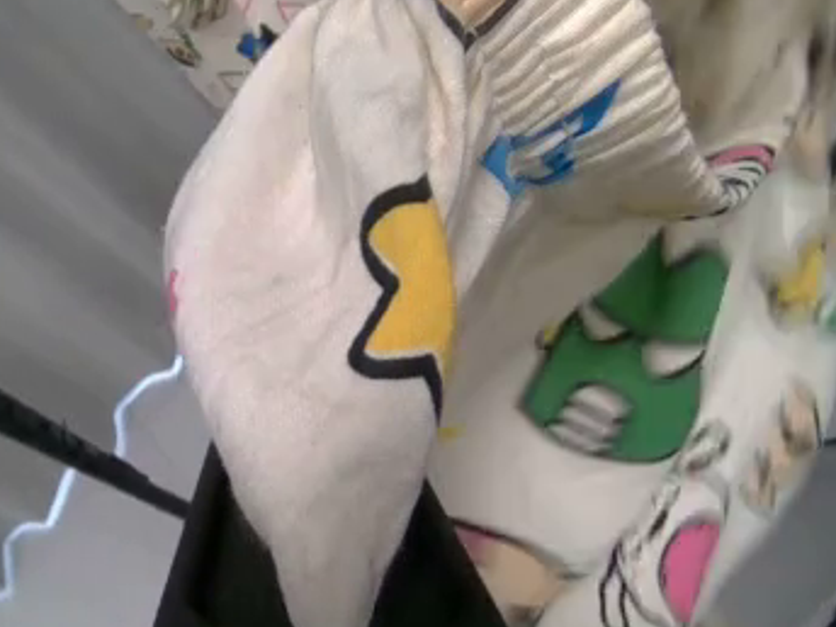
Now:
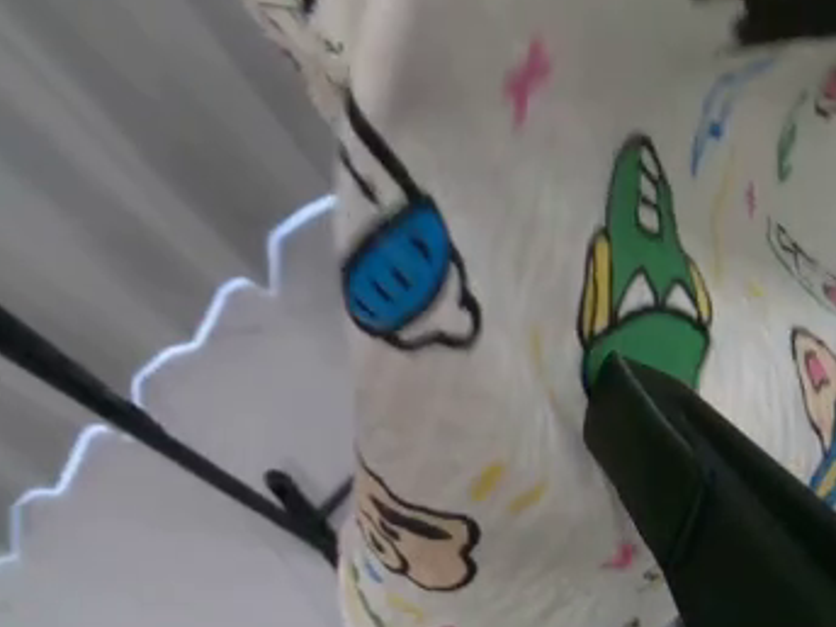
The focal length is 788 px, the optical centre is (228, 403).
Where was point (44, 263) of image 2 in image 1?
[22, 306]
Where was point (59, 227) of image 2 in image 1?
[34, 269]
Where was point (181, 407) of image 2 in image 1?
[161, 433]
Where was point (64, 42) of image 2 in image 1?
[27, 92]
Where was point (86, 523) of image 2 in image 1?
[79, 557]
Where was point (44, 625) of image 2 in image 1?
out of view
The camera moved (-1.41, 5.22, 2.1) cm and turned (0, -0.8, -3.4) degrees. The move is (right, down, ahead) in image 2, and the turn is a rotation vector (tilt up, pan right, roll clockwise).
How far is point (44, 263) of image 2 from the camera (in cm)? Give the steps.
Same point in image 1: (22, 306)
Lens distortion: small
Without the rotation = (22, 306) rotated by (0, 0.8, 3.4) degrees = (40, 295)
Shift in y = 295 - 263 = 32 px
Pixels from centre = 295 - 403 = -108 px
Depth = (focal length × move down - pixels from centre × move ahead) / shift = (788 × 5.22 - (-108) × 2.1) / 32 = (4113.36 - (-226.8)) / 32 = 4340.16 / 32 = 135.6 cm
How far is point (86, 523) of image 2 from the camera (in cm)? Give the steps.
Same point in image 1: (79, 557)
Lens distortion: small
Without the rotation = (79, 557) rotated by (0, 0.8, 3.4) degrees = (82, 548)
Shift in y = 548 - 523 = 25 px
Pixels from centre = 548 - 403 = 145 px
Depth = (focal length × move down - pixels from centre × move ahead) / shift = (788 × 5.22 - 145 × 2.1) / 25 = (4113.36 - 304.5) / 25 = 3808.86 / 25 = 152.4 cm
